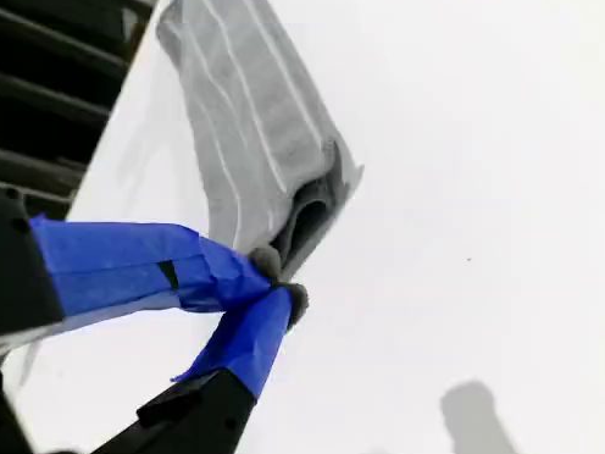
distance from camera to the surface at (x=372, y=254): 24.1 cm.
foreground pick, the surface at (x=523, y=293) vs the surface at (x=349, y=68): The surface at (x=523, y=293).
the surface at (x=587, y=14) depth estimate: 17.9 cm.
